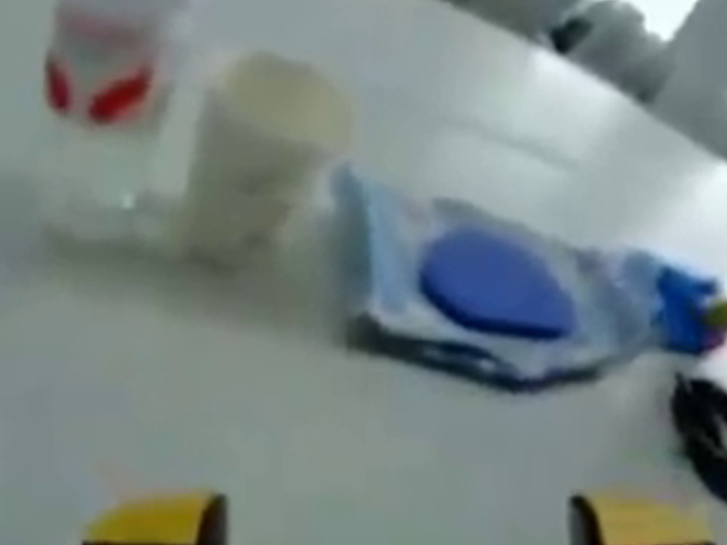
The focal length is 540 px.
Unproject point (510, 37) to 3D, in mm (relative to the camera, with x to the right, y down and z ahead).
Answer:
(295, -480, 1007)

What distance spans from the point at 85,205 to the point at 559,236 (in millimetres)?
348

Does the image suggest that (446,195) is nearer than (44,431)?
No

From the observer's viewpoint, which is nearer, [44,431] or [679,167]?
[44,431]

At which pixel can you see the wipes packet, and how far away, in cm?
[485,285], 29.7 cm

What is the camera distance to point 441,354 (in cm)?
25.6

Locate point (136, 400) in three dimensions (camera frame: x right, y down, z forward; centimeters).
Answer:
(-8.2, 4.6, 18.1)

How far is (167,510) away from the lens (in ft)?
0.323

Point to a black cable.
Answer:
(715,436)

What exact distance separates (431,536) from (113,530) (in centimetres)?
13.6

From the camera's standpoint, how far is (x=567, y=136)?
64.1cm

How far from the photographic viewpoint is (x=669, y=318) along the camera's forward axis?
373 mm

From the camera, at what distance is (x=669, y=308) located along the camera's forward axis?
376 mm

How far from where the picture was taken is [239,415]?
0.196m

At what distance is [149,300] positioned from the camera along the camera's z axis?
0.704ft

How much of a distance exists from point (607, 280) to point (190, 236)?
277 mm

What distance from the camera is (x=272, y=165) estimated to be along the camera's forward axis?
19.9cm

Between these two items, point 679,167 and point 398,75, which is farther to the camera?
point 679,167

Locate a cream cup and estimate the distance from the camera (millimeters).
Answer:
[254, 149], 194 millimeters

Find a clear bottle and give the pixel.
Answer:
[113,60]

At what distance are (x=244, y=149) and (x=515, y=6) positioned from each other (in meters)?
1.443
